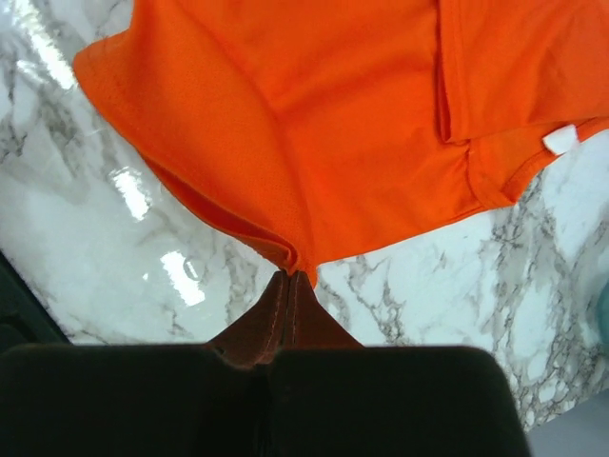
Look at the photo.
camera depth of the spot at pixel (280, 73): 21.7cm.
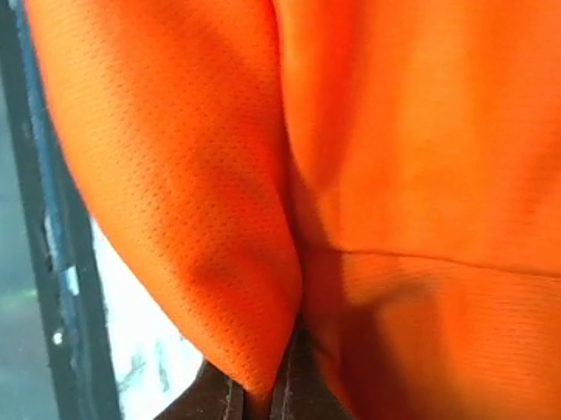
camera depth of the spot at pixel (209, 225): 10.7cm.
